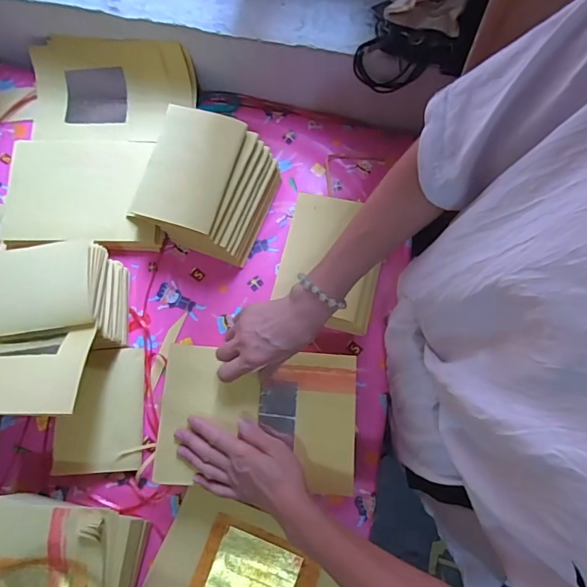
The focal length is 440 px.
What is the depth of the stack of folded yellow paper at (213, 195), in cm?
61.2
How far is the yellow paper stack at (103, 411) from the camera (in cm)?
59.5
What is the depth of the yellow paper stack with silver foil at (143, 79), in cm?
68.7
